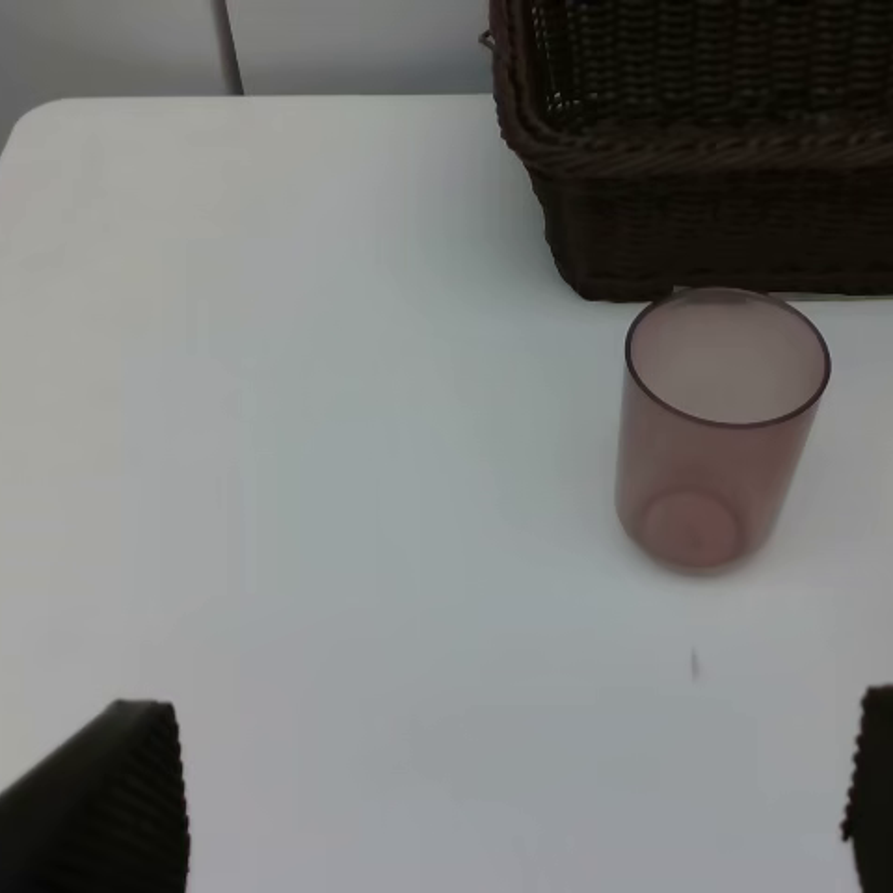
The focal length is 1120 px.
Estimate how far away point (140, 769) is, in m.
0.11
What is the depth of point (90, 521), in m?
0.46
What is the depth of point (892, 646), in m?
0.42
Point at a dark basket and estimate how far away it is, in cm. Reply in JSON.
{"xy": [853, 147], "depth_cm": 45.2}
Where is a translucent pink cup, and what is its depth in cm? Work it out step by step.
Position in the image: (728, 367)
Opposite edges: (714, 570), (732, 289)
Size in pixels = sqrt((732 - 714)**2 + (570 - 289)**2) = 282 px
Physical size ~ 10.5 cm
Depth = focal length * physical size / size in pixels = 1120 * 10.5 / 282 = 41.7 cm
